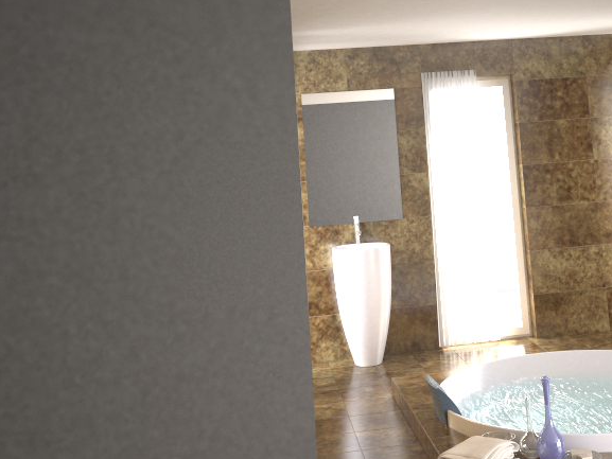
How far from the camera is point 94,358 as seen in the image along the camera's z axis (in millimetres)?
3738

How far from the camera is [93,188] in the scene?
3.68 m

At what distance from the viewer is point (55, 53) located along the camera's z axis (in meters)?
3.62

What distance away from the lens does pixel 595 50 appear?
7.61 meters

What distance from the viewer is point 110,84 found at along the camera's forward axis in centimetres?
365

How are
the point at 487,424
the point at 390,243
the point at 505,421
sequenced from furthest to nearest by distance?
the point at 390,243 → the point at 505,421 → the point at 487,424

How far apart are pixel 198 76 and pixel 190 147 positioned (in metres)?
0.28

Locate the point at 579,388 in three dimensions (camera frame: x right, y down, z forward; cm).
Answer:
(173, 98, 596)

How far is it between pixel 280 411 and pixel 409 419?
7.16 feet

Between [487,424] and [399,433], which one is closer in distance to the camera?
[487,424]

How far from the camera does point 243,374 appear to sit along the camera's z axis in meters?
3.78

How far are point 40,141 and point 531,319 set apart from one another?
525cm

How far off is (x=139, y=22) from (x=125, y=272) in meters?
0.97

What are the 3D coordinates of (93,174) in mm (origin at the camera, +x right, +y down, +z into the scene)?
(-820, -223, 3676)

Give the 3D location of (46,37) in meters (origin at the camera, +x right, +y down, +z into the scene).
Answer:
(-1.02, -0.75, 3.62)

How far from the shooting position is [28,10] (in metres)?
3.60

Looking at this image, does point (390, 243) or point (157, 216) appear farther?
point (390, 243)

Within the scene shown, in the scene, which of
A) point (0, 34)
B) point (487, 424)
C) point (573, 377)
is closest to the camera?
point (0, 34)

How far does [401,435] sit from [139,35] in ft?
10.1

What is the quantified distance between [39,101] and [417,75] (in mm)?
4428

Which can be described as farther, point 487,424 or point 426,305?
point 426,305

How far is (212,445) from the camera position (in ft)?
12.4

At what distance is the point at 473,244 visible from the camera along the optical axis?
7645mm
